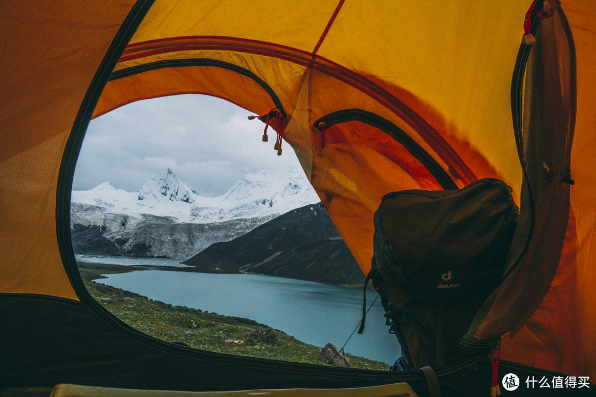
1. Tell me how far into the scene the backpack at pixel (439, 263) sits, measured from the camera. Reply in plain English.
Estimated at 45.0 in.
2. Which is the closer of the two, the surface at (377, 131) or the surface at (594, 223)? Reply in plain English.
Going with the surface at (594, 223).
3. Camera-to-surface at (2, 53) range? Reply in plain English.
It's roughly 41.9 in from the lens.
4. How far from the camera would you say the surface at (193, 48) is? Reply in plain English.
Depth: 55.2 in.
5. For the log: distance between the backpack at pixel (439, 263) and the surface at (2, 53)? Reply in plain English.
The distance is about 55.1 in.
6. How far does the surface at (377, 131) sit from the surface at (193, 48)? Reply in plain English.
Close to 29.7 in.
